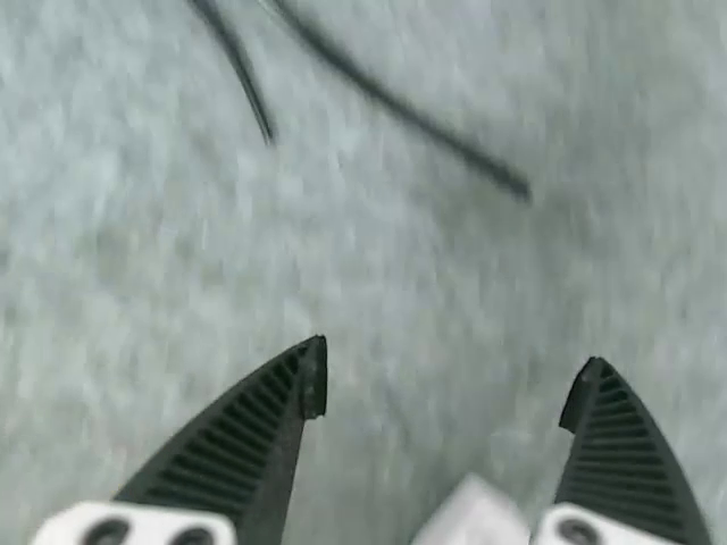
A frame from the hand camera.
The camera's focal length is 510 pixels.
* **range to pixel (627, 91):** 0.20 m
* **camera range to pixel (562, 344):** 0.22 m
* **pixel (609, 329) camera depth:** 0.22 m
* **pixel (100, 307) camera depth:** 0.19 m
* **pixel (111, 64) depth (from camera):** 0.18 m
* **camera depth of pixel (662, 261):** 0.22 m
